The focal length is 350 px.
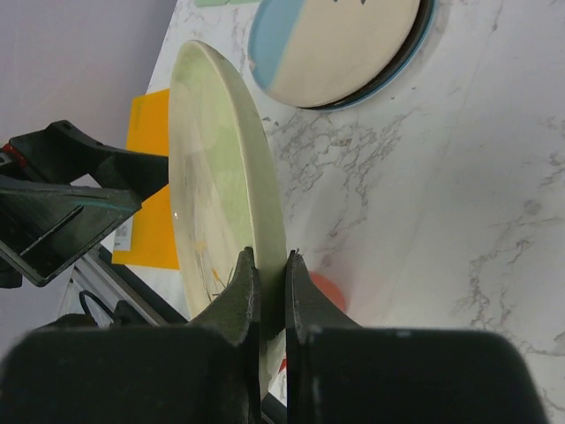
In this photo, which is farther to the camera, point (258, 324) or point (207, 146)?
point (207, 146)

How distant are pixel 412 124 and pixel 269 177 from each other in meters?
0.274

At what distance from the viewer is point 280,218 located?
0.124 meters

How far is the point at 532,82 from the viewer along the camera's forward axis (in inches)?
11.48

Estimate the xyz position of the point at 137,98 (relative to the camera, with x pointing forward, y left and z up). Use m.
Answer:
(0.657, 0.275, 0.219)

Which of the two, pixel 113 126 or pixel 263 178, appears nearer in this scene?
pixel 263 178

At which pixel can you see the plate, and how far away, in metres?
[213,177], 0.221 metres

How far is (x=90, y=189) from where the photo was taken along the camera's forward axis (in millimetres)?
217

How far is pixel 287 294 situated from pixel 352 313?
0.276 metres

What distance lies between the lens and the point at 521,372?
3.2 cm

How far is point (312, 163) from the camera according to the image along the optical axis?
0.414 m

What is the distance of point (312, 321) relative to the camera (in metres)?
0.078

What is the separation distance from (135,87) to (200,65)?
0.614 meters

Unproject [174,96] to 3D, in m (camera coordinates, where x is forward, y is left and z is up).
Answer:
(0.244, 0.076, 0.082)

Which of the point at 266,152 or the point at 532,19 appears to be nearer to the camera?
the point at 266,152

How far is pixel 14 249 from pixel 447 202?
337 millimetres

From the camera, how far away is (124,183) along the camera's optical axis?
1.022 feet

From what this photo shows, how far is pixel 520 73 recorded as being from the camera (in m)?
0.298
